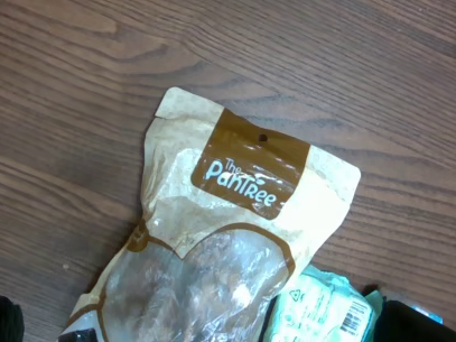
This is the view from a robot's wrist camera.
<question>Please check if the fingers are aligned to the brown Pantree pouch within 1.3 inches.</question>
<answer>No.</answer>
<question>How far in the gripper's pointing direction does the brown Pantree pouch lie beyond the fingertips? [inches]</question>
<answer>Looks like 6.1 inches.</answer>
